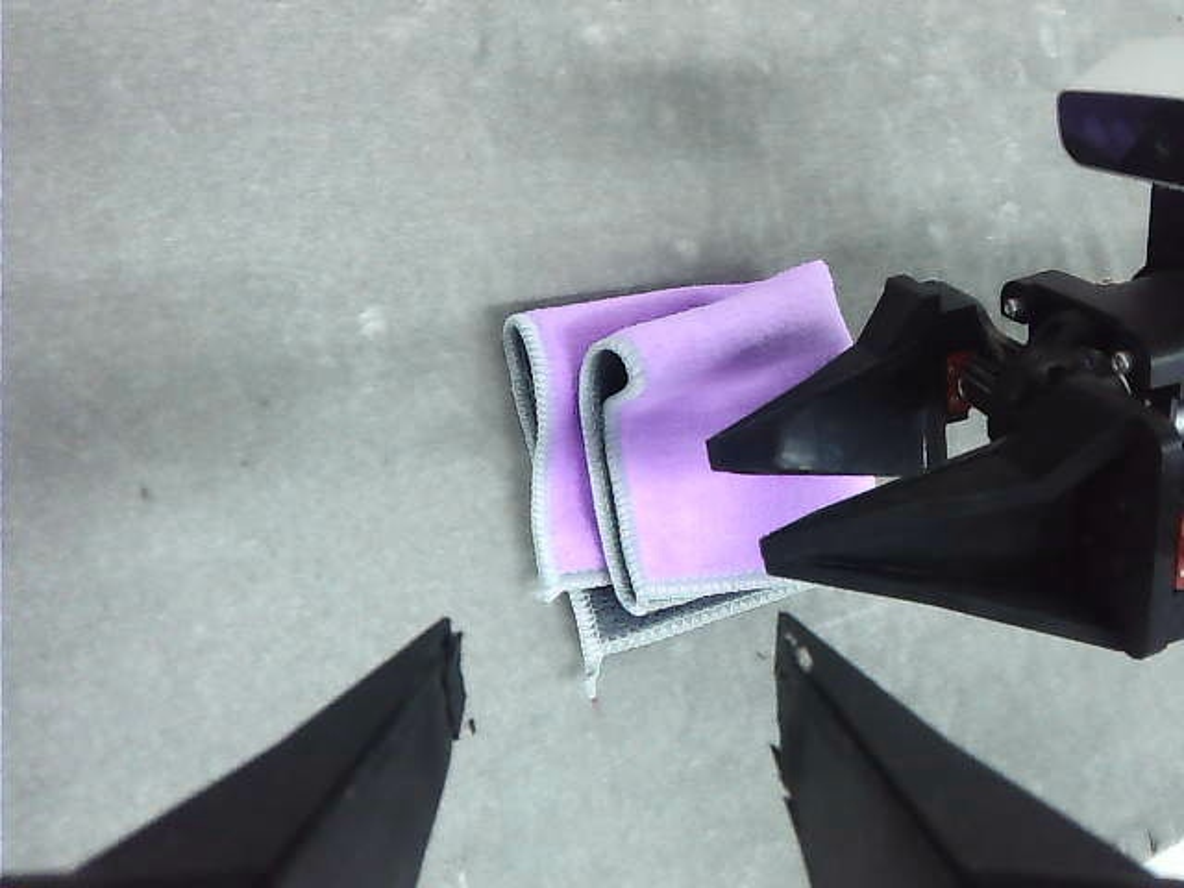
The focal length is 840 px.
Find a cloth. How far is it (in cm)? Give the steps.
Pixel: (626, 380)
Edges: (666, 291), (721, 614)
Span in the image = √((721 − 666)² + (614 − 291)²) = 328 px
Real span ≈ 12.0 cm
Distance = focal length × real span ÷ span in the image = 840 × 12.0 ÷ 328 = 30.7 cm
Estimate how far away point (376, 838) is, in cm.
8.9
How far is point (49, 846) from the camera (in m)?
0.234
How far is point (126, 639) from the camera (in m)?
0.248
